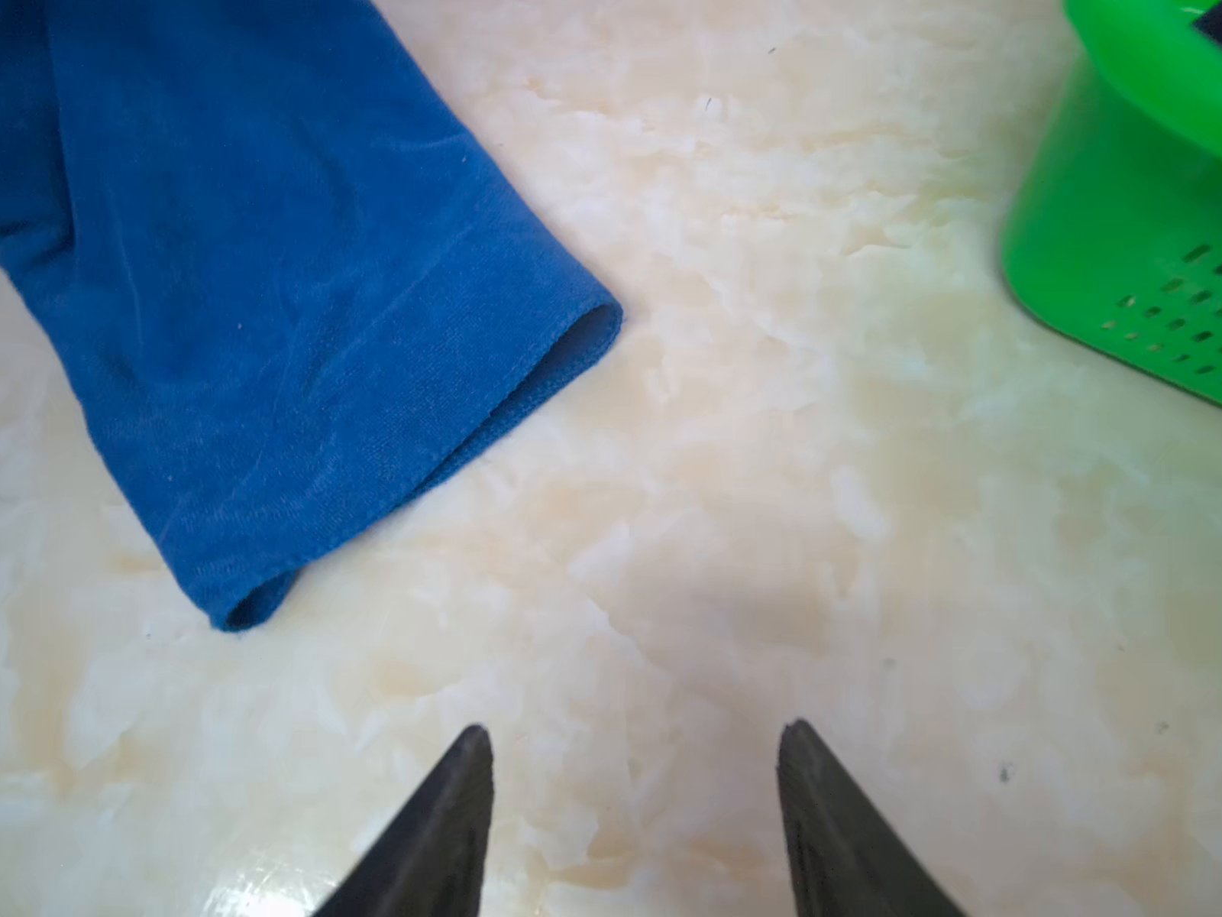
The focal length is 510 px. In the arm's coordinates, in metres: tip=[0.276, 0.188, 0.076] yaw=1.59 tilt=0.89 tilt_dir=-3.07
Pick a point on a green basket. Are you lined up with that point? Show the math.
Green basket: at (1171, 238)
Going straight down, the gripper lands at: (638, 736)
Offset right in the image ~ 0.144 m
Offset up in the image ~ 0.112 m
Image right, in the arm's axes = (cos(yaw), sin(yaw)) = (cos(1.59), sin(1.59)) = (-0.019, 1.000)
Image up, in the arm's axes = (-sin(yaw), cos(yaw)) = (-1.000, -0.019)
Move = offset right * image right + offset up * image up = 0.144 * (-0.019, 1.000) + 0.112 * (-1.000, -0.019) = (-0.115, 0.142) m
Goal = tip + move = (0.276, 0.188) + (-0.115, 0.142) = (0.161, 0.330) m
Length of the move = sqrt((-0.115)**2 + 0.142**2) = 0.183 m
Lined up (within 0.02 m)? 0.183 >= 0.02, so no
